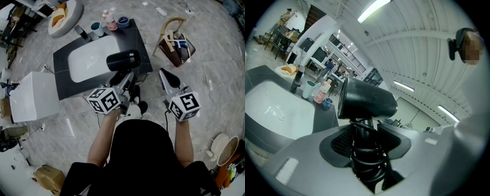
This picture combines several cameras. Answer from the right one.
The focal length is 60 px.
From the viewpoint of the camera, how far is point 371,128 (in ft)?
0.316

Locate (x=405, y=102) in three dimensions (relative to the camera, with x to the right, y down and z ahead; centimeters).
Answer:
(292.1, 37.7, 377.7)

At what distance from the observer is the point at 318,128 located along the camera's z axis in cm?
24.5

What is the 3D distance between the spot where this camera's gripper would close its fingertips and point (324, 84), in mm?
439

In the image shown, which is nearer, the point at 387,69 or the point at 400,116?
the point at 387,69

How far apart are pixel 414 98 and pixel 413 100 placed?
0.149m

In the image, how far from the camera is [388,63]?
8.144 ft

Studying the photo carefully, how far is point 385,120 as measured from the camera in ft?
11.961

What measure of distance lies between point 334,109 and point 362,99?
0.532 m

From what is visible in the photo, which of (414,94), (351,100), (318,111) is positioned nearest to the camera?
(351,100)

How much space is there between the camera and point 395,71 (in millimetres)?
2661

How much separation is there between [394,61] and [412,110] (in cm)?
333.1

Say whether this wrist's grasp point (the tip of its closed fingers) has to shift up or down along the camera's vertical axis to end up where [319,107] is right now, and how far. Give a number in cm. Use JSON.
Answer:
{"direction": "down", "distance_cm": 3.0}

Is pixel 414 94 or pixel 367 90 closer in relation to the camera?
pixel 367 90

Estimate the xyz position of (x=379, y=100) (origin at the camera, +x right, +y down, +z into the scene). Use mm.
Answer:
(25, 6, 106)

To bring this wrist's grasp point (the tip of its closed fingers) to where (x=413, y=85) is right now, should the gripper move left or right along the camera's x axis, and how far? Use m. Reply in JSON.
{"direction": "right", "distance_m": 2.347}

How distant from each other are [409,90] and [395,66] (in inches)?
70.01

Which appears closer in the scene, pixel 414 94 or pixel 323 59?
pixel 323 59

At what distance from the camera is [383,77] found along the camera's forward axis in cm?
383.3

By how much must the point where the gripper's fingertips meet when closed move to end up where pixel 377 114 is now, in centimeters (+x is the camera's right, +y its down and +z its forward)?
(1.5, -2.0, -0.3)

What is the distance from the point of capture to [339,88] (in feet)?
8.418

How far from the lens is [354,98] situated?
0.090 m

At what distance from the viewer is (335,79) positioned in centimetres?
233.9

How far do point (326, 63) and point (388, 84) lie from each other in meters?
4.400

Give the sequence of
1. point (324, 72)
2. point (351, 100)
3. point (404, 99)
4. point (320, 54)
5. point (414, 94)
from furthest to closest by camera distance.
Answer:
1. point (404, 99)
2. point (414, 94)
3. point (324, 72)
4. point (320, 54)
5. point (351, 100)

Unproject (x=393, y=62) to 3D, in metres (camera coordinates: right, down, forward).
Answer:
(1.248, -1.524, 2.163)

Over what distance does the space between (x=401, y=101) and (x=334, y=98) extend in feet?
14.255
